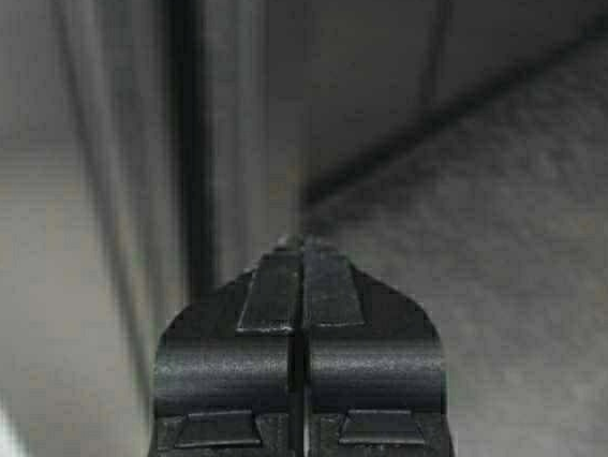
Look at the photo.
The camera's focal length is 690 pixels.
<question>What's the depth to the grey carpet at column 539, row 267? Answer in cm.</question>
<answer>127</answer>
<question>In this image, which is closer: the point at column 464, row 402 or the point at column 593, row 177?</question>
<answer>point at column 464, row 402</answer>
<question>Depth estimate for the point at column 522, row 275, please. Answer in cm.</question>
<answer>126</answer>
